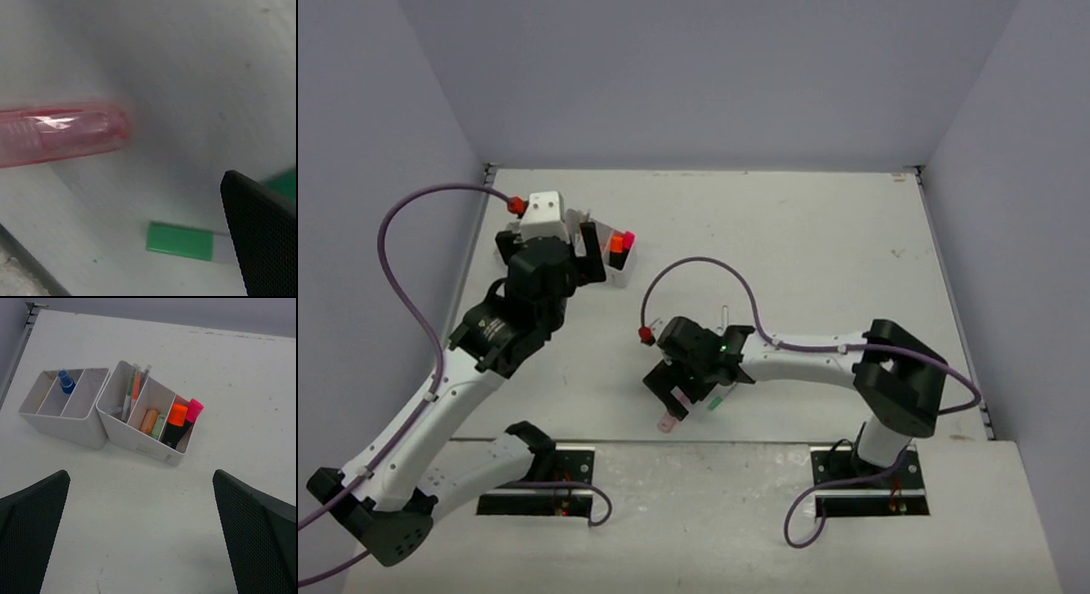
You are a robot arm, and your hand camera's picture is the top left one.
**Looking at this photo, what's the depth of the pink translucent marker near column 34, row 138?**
16.4 centimeters

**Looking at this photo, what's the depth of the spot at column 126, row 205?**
18.6 centimeters

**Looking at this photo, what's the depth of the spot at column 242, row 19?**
14.4 centimeters

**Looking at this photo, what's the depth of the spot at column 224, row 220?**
18.5 centimeters

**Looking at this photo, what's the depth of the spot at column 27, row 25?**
15.1 centimeters

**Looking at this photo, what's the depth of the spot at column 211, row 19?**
14.5 centimeters

